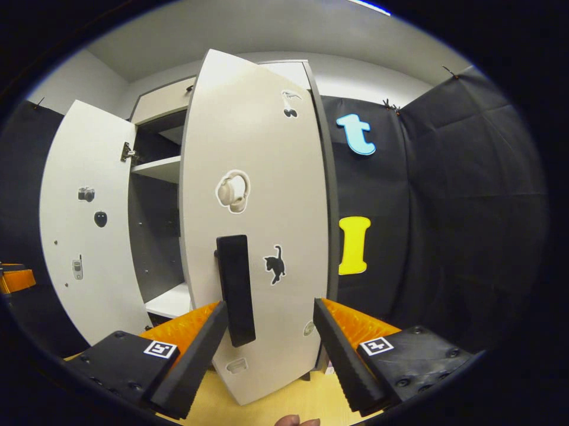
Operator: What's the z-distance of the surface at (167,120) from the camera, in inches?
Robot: 15.8
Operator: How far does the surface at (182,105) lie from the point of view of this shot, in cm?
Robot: 36.5
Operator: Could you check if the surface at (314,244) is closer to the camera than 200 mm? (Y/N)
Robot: N
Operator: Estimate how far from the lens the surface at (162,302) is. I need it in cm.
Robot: 41.8
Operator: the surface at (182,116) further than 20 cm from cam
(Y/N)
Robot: Y
